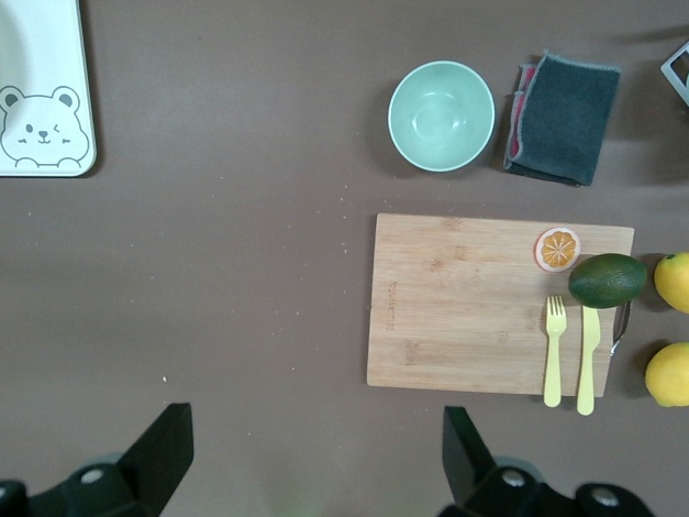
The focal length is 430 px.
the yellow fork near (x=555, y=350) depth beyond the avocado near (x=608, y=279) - 2.9 inches
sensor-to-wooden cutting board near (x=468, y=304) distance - 22.0 inches
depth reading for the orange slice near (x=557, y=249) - 21.1 inches
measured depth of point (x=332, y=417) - 24.2 inches
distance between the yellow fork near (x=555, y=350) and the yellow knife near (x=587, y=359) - 1.8 inches
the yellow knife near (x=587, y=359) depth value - 22.1 inches
